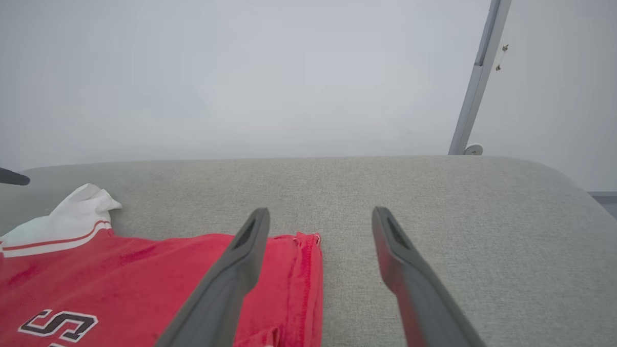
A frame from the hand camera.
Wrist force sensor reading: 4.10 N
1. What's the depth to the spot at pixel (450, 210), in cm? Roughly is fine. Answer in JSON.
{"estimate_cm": 31}
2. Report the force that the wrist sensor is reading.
The wrist force sensor reads 4.10 N.
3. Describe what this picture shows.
A robot's two gripper fingers reach over a grey surface where a red and white piece of clothing lies at the left, with a pale wall and a slanted metal post behind.
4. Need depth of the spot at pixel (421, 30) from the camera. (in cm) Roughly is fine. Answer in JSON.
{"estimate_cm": 44}
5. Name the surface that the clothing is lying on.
A grey tabletop
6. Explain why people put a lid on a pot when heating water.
A lid traps heat and steam, so the water boils sooner.
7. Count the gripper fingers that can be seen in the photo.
There are two gripper fingers in view.
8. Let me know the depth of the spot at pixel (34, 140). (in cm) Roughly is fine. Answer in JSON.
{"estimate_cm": 64}
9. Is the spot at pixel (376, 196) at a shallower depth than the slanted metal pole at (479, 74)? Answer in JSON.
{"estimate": true}
